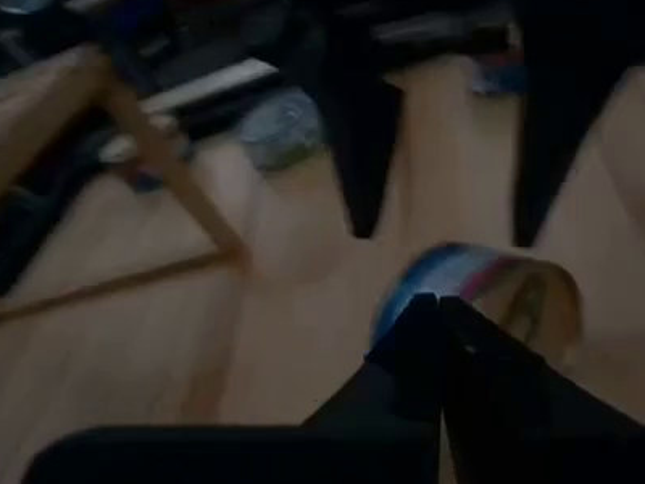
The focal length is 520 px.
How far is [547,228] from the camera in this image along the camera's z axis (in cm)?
28.9

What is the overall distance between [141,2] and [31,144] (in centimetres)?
348.2

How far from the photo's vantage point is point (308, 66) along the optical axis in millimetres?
198

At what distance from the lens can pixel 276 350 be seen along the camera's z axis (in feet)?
1.04

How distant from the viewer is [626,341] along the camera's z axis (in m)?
0.22

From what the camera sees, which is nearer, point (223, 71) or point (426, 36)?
point (426, 36)

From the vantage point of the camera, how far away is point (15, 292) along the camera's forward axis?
1.668 ft

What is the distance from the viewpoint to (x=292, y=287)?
35.1 cm

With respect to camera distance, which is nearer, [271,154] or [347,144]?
[347,144]

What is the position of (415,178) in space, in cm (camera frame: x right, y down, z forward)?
(6.9, -4.7, 37.8)

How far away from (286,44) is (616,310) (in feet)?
0.63

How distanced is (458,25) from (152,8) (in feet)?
11.95

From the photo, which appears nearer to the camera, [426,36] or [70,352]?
[426,36]

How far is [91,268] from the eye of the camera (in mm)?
486

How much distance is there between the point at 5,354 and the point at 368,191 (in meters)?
0.37

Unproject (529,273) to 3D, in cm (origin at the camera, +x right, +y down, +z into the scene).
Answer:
(7.8, 1.2, 18.7)

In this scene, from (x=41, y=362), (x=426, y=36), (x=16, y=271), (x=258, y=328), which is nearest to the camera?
(x=426, y=36)

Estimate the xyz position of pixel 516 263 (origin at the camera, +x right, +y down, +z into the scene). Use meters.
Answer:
(0.072, 0.008, 0.187)

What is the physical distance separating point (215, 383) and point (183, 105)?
417mm

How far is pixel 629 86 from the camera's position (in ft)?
1.14

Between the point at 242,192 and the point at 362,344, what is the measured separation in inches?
8.87

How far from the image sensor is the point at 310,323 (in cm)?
32.1

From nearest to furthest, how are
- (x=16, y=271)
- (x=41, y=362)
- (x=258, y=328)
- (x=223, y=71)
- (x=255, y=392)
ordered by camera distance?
(x=255, y=392) < (x=258, y=328) < (x=41, y=362) < (x=16, y=271) < (x=223, y=71)
